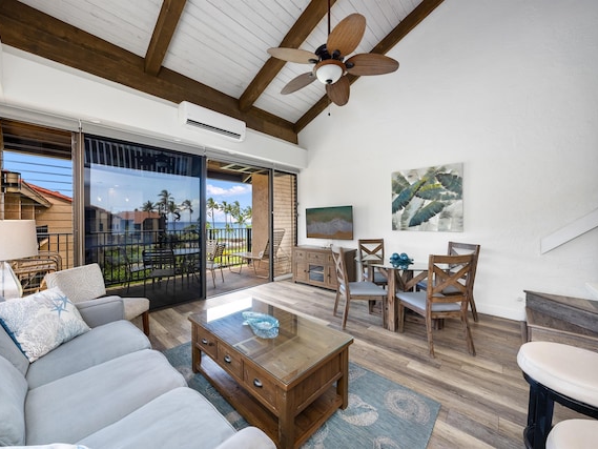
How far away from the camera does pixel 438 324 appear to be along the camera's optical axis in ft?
9.54

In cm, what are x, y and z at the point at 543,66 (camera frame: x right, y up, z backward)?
(278, 180, -296)

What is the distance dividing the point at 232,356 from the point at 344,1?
13.7 feet

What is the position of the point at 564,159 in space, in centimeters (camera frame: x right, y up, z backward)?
(292, 72, -288)

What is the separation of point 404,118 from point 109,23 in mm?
3967

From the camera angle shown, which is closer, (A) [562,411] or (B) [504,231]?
(A) [562,411]

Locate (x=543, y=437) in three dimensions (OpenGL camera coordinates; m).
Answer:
(1.18, -1.03, -1.26)

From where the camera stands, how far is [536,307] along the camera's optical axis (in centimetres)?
290

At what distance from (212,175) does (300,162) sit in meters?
2.81

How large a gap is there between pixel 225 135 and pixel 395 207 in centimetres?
285

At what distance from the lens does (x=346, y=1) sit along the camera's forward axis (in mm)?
3242

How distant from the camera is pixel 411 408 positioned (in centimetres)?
170

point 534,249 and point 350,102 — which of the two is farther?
point 350,102

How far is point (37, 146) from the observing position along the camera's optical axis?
2.97 m

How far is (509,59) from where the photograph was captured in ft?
10.3

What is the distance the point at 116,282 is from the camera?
314 cm

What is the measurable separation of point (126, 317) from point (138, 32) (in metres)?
3.13

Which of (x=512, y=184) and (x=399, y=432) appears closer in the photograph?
(x=399, y=432)

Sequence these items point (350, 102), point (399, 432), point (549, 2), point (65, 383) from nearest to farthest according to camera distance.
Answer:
point (65, 383) < point (399, 432) < point (549, 2) < point (350, 102)

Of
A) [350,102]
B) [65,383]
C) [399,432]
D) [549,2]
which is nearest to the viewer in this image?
[65,383]

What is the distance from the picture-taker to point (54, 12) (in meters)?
2.44

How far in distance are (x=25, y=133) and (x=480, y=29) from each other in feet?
18.8

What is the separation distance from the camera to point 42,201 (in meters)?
3.53
